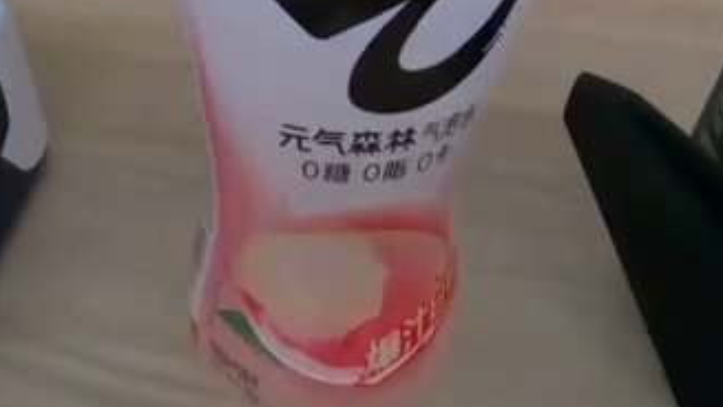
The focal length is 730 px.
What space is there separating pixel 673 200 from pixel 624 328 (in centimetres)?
11.2

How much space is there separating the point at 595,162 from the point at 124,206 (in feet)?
0.493

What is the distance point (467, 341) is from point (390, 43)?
11.7 centimetres

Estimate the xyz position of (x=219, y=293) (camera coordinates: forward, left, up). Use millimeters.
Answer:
(150, 30, -19)

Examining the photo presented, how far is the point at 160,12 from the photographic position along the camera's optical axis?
12.07 inches

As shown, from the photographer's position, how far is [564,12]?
12.47 inches

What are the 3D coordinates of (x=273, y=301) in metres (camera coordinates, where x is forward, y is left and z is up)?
(0.143, 0.018, -0.019)

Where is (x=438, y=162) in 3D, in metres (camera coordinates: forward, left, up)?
(0.124, -0.012, 0.007)

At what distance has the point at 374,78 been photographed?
10.4 cm

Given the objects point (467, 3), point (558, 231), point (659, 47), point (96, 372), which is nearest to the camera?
point (467, 3)

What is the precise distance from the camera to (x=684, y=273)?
0.101 meters

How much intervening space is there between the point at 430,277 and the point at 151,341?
82mm

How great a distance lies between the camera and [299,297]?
141mm

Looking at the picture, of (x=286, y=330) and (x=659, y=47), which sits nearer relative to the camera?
(x=286, y=330)

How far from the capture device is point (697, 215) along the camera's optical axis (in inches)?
3.93

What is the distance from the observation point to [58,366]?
182mm

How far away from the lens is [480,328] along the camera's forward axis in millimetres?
202

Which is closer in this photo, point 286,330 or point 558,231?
point 286,330

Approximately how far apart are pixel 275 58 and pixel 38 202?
0.511 feet

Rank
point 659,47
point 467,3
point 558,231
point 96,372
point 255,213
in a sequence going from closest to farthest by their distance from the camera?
point 467,3
point 255,213
point 96,372
point 558,231
point 659,47

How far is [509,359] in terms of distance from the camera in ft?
0.644

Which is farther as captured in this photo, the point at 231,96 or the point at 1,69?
the point at 1,69

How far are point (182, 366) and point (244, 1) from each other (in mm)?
119
